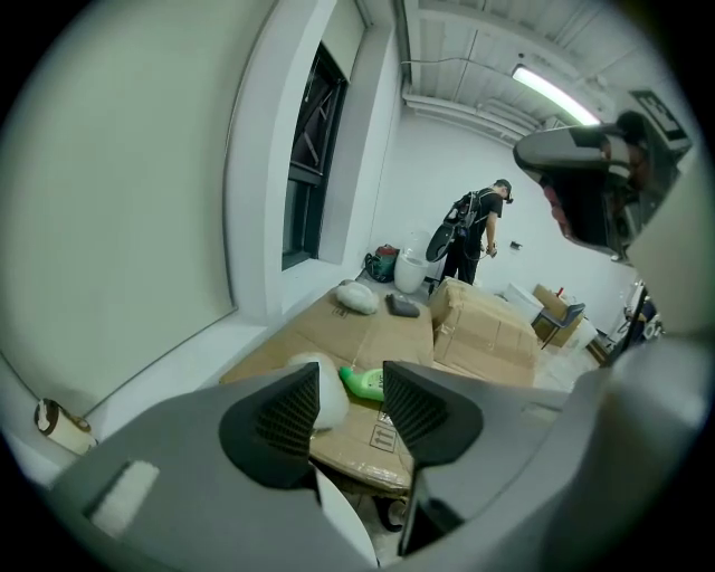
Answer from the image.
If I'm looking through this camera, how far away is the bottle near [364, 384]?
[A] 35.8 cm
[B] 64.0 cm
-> A
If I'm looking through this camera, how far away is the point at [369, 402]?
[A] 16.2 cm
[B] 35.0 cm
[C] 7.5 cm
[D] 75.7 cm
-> B
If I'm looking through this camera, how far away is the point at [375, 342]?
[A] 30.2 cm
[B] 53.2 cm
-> B
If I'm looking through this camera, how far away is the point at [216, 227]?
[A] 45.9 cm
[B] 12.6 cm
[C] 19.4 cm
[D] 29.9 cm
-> A
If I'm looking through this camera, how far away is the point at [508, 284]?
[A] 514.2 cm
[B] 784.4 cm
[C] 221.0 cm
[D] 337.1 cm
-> C
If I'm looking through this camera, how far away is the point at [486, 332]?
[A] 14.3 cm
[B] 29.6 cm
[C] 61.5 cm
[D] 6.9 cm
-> C
